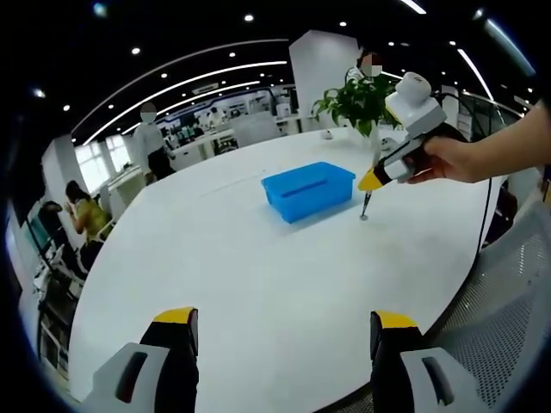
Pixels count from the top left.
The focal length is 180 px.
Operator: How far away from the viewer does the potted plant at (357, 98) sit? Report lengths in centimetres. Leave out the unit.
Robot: 50.4
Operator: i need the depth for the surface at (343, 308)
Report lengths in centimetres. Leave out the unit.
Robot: 18.7
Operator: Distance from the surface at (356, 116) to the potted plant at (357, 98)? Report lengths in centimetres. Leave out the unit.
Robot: 8.2
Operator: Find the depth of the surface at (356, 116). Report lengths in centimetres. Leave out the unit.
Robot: 57.4
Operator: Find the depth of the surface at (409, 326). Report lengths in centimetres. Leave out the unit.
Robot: 7.3
